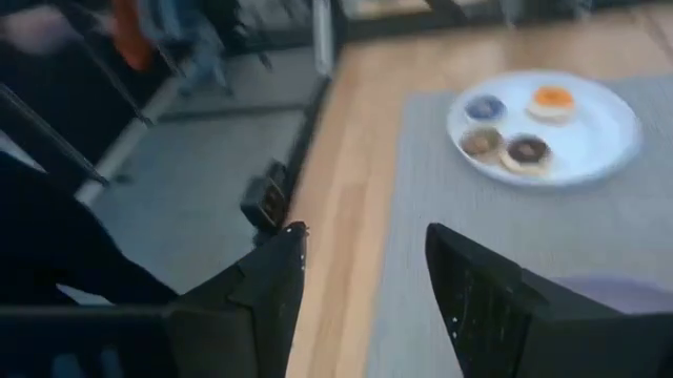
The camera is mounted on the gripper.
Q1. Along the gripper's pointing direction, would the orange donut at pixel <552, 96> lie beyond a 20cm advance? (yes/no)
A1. Yes.

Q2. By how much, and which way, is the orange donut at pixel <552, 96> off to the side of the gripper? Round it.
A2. Right: 10in.

